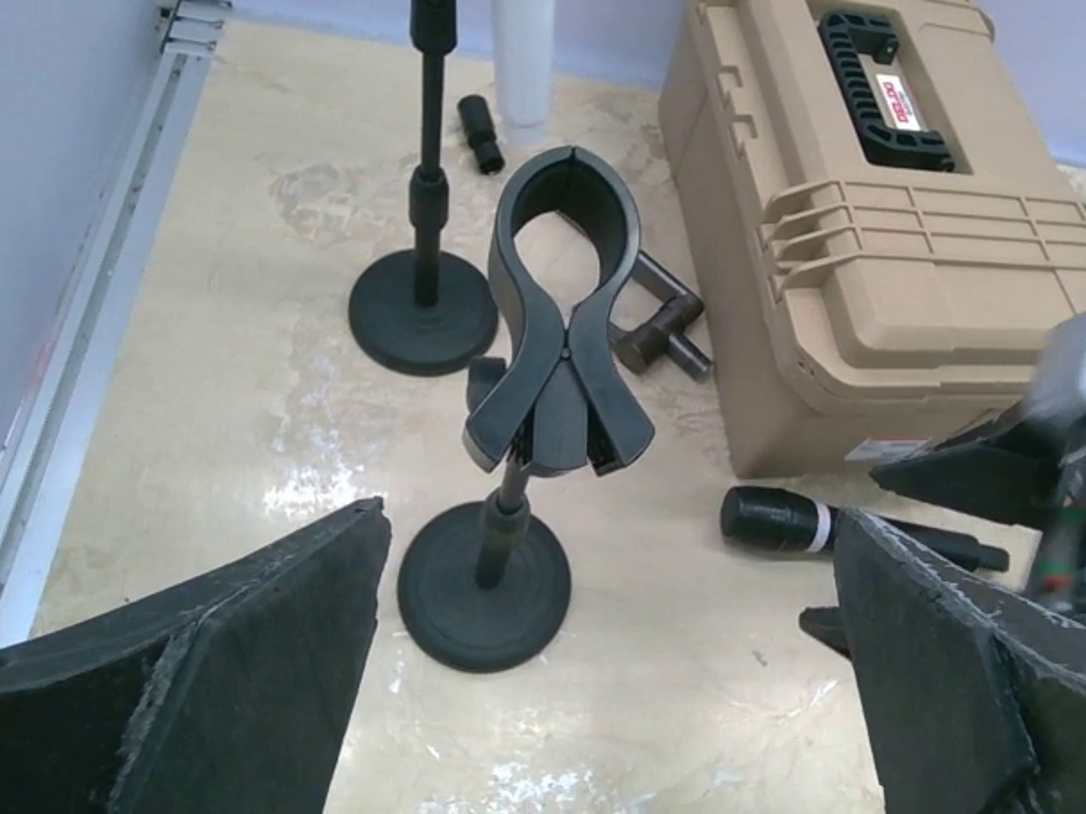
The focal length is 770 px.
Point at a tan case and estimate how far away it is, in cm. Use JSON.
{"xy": [886, 190], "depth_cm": 45.9}
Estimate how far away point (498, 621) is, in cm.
47.5
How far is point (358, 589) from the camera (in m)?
0.129
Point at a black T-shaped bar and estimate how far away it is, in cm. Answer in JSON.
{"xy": [662, 322], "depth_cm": 61.1}
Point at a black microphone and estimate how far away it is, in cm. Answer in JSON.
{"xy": [780, 521], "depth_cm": 53.6}
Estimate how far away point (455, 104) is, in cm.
70.3
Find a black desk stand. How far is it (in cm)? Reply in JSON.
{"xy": [494, 566], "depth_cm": 44.8}
